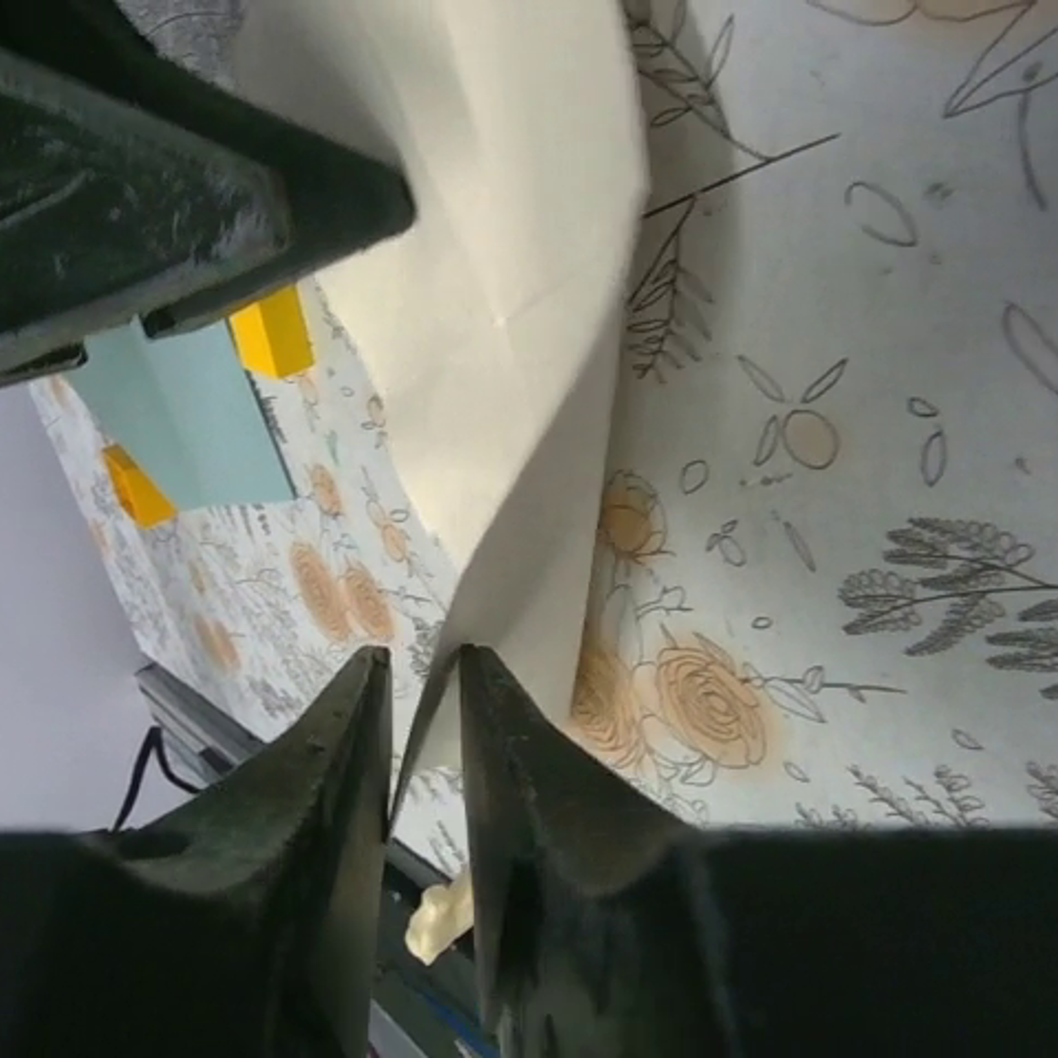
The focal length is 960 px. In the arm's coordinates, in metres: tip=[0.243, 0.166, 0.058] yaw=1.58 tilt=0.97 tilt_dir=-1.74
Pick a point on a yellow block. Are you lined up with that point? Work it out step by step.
Yellow block: pixel (281, 347)
Spot straight below the gripper: (668, 527)
Offset right in the image ≈ -0.130 m
Offset up in the image ≈ -0.022 m (measured parallel to the ground, though from here the point appears above the landing spot)
Image right, in the arm's axes = (cos(yaw), sin(yaw)) = (cos(1.58), sin(1.58)) = (-0.009, 1.000)
Image up, in the arm's axes = (-sin(yaw), cos(yaw)) = (-1.000, -0.009)
Move = offset right × image right + offset up × image up = -0.130 × (-0.009, 1.000) + (-0.022) × (-1.000, -0.009) = (0.023, -0.130) m
Target = tip + move = (0.243, 0.166) + (0.023, -0.130) = (0.266, 0.036) m
Distance to move = √(0.023² + (-0.130)²) = 0.132 m
Lined up (within 0.02 m)? 0.132 ≥ 0.02, so no
